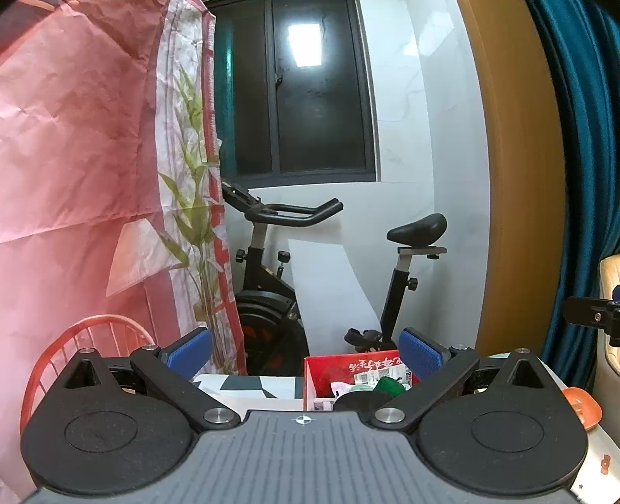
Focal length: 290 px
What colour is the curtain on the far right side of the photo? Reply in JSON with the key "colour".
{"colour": "teal"}
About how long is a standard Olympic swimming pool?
A standard Olympic swimming pool is 50 metres long.
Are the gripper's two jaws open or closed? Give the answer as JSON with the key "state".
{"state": "open"}
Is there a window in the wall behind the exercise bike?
Yes, there is a dark-framed window in the wall behind the bike.
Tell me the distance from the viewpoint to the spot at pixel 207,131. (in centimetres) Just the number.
84.9
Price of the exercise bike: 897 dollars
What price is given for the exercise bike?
897 dollars
